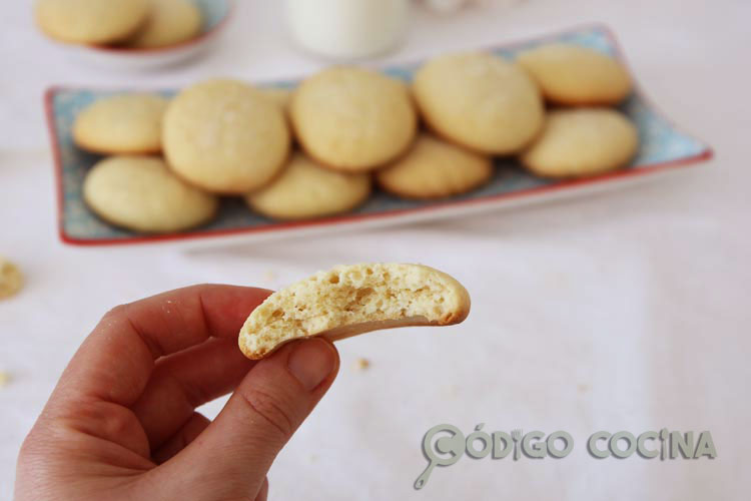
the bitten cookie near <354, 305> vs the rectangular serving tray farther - the rectangular serving tray
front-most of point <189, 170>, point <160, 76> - point <189, 170>
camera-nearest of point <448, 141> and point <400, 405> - point <400, 405>
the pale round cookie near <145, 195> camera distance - 531 millimetres
